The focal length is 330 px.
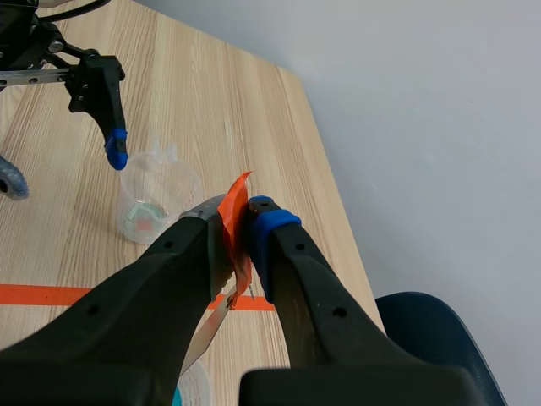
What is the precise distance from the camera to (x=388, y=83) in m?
0.847

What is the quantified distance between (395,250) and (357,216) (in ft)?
0.604

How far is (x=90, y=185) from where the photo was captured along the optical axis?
0.424 m

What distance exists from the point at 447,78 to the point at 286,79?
39.6cm

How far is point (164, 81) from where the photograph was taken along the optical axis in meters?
0.619

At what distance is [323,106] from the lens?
947 millimetres

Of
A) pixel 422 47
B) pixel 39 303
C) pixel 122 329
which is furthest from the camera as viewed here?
pixel 422 47

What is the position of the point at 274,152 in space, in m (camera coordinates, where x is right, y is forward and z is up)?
(-0.002, 0.671, 0.097)

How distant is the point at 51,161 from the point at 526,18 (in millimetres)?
904

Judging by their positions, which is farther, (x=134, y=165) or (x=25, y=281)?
(x=134, y=165)

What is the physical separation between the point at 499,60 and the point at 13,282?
3.115 ft

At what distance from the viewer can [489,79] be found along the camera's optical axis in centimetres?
75.8

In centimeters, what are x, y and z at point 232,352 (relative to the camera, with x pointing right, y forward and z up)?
(-5.3, 39.8, -18.3)

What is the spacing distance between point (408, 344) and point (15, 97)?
2.277 ft

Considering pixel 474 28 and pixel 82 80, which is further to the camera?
pixel 474 28

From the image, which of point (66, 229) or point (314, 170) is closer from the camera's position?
point (66, 229)

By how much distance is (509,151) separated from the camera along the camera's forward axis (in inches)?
32.53

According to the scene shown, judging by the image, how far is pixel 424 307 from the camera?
56.4cm

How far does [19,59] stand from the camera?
9.31 inches

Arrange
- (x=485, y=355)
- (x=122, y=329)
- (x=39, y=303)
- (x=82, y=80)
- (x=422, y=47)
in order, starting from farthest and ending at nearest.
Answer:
(x=485, y=355), (x=422, y=47), (x=39, y=303), (x=82, y=80), (x=122, y=329)

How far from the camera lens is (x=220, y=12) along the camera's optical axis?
901mm

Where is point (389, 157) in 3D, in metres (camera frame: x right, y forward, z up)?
(0.329, 0.957, 0.125)

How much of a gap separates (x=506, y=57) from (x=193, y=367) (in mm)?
863
